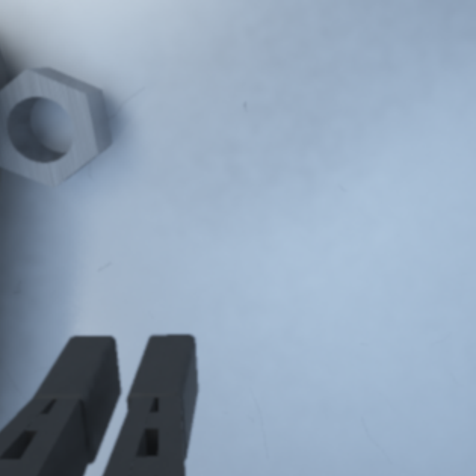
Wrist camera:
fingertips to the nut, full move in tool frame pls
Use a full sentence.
Relative to the gripper's fingertips, the nut is positioned 0.069 meters left, 0.023 meters up and 0.117 meters forward.
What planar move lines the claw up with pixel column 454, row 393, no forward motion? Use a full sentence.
To face pixel column 454, row 393 head-on, the hand should translate 0.115 meters right and 0.103 meters down.
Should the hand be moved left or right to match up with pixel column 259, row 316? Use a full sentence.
To center on pixel column 259, row 316, the arm must translate right.
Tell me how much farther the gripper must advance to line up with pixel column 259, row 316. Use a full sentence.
The remaining forward travel before the fingers are even with pixel column 259, row 316 is 0.125 meters.
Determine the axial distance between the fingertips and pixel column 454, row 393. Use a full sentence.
Only counting the approach direction, pixel column 454, row 393 is forward of the fingertip plane by 0.124 meters.
